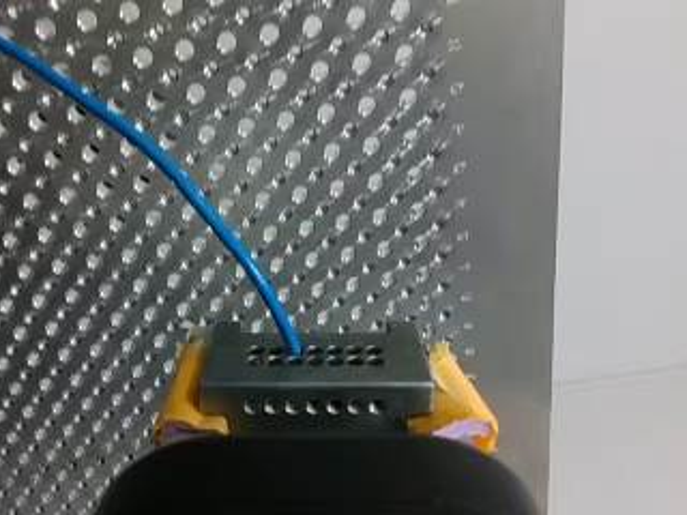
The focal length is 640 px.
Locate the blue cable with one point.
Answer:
(168, 170)

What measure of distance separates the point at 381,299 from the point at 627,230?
13.9cm

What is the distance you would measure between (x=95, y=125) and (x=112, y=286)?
95mm

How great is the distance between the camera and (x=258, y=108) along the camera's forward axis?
31.6 cm

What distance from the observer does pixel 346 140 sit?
32.5 centimetres

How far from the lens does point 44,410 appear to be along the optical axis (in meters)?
0.406

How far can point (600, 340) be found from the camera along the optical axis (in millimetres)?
405

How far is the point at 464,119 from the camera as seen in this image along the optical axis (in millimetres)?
323

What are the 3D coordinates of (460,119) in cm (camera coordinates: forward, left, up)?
(32.3, -5.7, 6.8)

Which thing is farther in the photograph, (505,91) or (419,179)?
(419,179)

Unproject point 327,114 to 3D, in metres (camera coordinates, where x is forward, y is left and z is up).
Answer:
(0.318, 0.008, 0.070)

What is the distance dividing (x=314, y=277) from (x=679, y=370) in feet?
0.789

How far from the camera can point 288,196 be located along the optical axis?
339 millimetres

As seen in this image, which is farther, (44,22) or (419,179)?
(419,179)

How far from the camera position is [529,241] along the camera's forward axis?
0.360 metres

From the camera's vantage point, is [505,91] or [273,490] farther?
[505,91]

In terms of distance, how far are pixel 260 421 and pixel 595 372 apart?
0.347 meters

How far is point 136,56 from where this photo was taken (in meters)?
0.300
